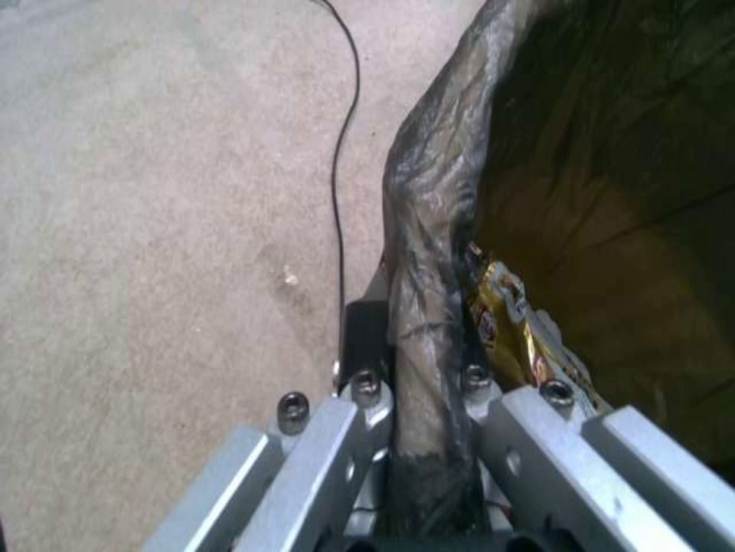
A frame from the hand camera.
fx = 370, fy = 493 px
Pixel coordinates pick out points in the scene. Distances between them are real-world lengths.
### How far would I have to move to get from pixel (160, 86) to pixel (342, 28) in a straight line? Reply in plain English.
Estimated: 15.5 inches.

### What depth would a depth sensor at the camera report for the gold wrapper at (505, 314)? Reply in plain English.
Around 11.1 inches.

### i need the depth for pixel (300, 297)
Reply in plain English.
20.1 inches or so.

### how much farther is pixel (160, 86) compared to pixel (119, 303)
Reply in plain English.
Around 9.1 inches deeper.

